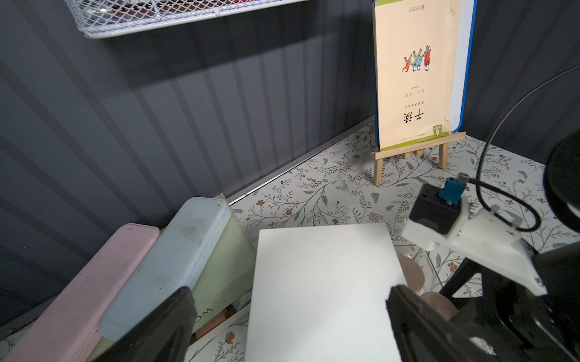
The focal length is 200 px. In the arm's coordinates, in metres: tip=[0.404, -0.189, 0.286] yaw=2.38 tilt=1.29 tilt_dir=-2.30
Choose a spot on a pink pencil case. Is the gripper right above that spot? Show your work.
Pink pencil case: at (61, 338)
Spot straight below the gripper: (308, 352)
Gap right in the picture: about -0.286 m
Gap up in the picture: about 0.020 m
Picture right, in the arm's axes = (cos(yaw), sin(yaw)) = (cos(2.38), sin(2.38)) = (-0.724, 0.690)
Picture up, in the arm's axes = (-sin(yaw), cos(yaw)) = (-0.690, -0.724)
Move = gap right * picture right + gap up * picture up = -0.286 * (-0.724, 0.690) + 0.020 * (-0.690, -0.724) = (0.193, -0.212) m
New position = tip + move = (0.404, -0.189) + (0.193, -0.212) = (0.597, -0.401) m
Length of the move = sqrt(0.193^2 + (-0.212)^2) = 0.287 m
Lined up (within 0.02 m)? 0.287 >= 0.02, so no
